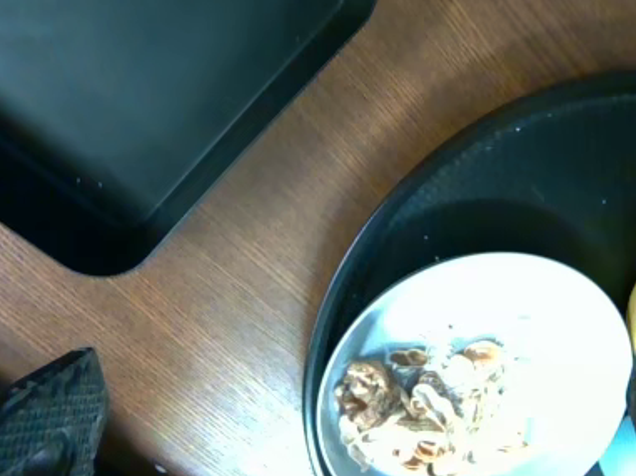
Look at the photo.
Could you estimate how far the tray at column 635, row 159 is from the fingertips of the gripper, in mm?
259
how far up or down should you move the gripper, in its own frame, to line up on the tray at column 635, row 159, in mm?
down by 48
